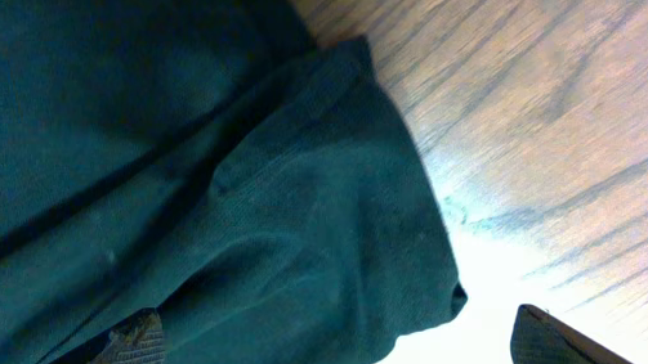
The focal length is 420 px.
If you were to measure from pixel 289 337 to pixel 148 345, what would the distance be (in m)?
0.086

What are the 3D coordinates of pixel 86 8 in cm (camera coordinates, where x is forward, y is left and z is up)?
(11.8, 6.6, 4.9)

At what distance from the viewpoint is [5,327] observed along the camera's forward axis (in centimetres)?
15.2

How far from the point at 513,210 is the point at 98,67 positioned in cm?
14.9

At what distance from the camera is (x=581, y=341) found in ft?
0.236

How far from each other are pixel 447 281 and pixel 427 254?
0.051ft

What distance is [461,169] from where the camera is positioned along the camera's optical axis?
149 millimetres

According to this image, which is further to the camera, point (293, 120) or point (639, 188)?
point (639, 188)

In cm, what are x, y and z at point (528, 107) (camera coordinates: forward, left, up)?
(14.3, -7.1, 2.6)

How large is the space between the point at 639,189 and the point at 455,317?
88 millimetres

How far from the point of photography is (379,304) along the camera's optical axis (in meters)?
0.164

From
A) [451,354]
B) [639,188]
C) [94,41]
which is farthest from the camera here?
[451,354]

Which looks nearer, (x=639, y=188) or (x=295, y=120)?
(x=295, y=120)

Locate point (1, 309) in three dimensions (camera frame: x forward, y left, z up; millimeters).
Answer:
(149, 114, -45)

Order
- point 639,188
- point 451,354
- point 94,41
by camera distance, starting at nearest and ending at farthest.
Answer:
point 94,41
point 639,188
point 451,354

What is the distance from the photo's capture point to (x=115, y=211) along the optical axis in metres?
0.140

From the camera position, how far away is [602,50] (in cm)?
13.8

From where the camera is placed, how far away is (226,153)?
137mm

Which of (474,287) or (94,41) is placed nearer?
(94,41)

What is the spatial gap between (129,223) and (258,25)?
0.078 metres

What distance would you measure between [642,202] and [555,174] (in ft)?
0.140

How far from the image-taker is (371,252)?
0.157 meters

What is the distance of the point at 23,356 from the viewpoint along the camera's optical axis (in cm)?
15.7
